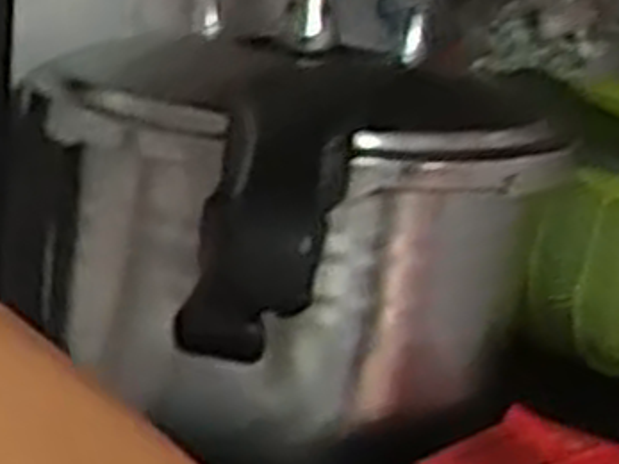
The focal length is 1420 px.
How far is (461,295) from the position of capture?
0.64 m

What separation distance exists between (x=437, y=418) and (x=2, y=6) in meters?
0.26

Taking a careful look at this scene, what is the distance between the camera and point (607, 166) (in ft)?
2.46

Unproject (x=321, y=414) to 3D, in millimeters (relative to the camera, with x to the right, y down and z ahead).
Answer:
(5, 77, 600)

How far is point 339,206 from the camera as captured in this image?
543 mm

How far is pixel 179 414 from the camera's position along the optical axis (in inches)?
24.58

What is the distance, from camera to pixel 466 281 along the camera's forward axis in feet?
2.09

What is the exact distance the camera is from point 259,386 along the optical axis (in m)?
0.60

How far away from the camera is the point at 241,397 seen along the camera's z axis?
60.3 cm

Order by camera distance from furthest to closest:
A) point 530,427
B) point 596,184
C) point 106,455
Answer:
1. point 596,184
2. point 530,427
3. point 106,455

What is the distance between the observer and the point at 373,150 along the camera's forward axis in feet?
1.99

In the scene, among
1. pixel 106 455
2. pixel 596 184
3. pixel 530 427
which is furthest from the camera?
pixel 596 184

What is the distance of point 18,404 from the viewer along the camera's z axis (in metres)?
0.32

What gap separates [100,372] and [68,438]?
31.9 cm

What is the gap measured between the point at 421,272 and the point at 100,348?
14.5 centimetres

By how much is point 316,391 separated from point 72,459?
11.75 inches

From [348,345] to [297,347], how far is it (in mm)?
26

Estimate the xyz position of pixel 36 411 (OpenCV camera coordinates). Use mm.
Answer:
(-62, 41, 317)

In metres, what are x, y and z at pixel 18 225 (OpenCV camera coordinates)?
(-0.133, -0.003, 0.641)

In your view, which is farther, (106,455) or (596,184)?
(596,184)

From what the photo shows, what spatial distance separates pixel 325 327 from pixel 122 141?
0.12m
